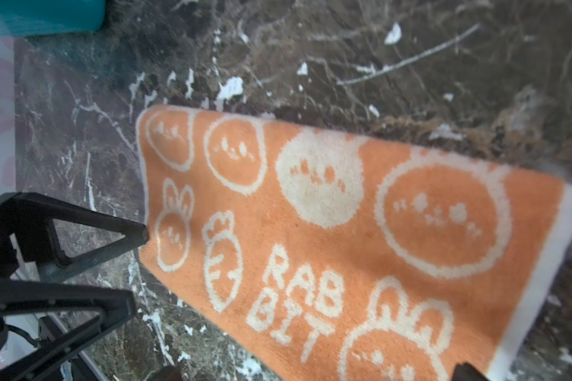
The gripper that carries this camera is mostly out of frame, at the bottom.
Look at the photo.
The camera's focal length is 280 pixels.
Operator: In the end effector's frame, what displacement reaches the orange towel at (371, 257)?
Robot: To get to the orange towel: 2.8 cm to the right, 1.4 cm up and 4.9 cm forward.
Operator: In the end effector's frame, what displacement reaches the teal basket at (5, 2)?
Robot: To get to the teal basket at (5, 2): 23.1 cm to the left, 13.0 cm up and 19.8 cm forward.
